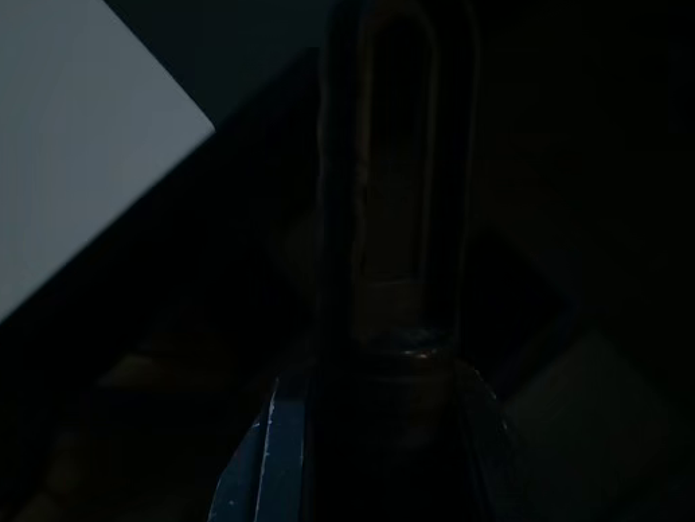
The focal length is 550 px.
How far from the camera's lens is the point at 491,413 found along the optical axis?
80 mm

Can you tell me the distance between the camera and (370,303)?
2.87 inches

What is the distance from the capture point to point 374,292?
7.2cm

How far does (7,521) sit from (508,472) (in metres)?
0.913

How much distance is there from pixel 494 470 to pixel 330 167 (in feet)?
0.145

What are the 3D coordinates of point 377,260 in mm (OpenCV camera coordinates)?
(4, 0, 74)

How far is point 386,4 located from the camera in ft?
0.221

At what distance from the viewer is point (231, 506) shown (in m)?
0.067

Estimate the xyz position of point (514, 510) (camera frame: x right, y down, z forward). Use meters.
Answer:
(0.020, 0.030, 0.065)

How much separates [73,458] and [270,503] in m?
0.816

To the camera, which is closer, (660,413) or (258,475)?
(258,475)

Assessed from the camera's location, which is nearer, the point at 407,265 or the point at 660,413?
the point at 407,265

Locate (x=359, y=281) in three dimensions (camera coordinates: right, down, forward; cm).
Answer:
(0.1, 0.3, 7.1)

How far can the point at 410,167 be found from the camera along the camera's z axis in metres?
0.072

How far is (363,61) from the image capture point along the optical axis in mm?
67

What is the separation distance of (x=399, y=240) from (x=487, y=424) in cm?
2.9

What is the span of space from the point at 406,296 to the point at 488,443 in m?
0.023

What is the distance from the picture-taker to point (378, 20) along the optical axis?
0.221ft

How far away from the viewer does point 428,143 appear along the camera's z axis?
0.228ft
